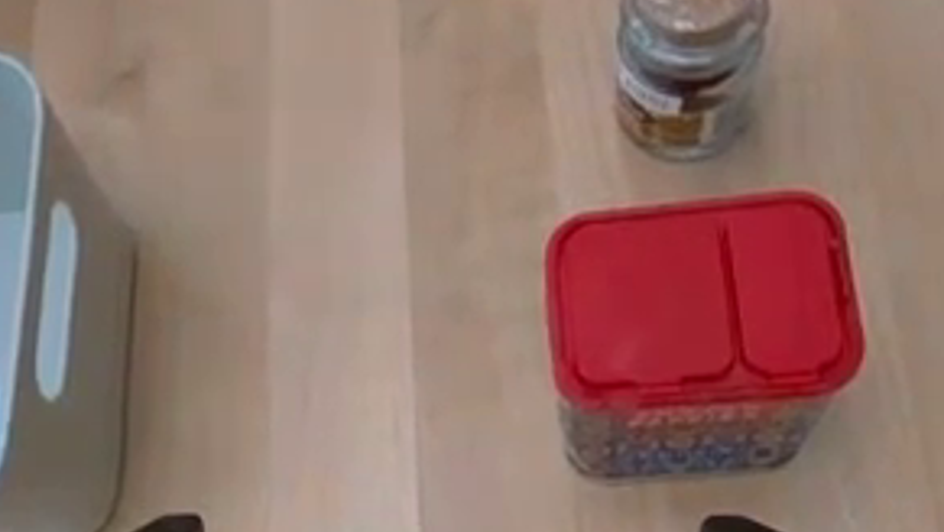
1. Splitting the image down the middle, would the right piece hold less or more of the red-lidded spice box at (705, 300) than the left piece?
more
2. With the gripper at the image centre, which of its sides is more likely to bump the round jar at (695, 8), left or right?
right
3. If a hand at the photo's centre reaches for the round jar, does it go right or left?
right
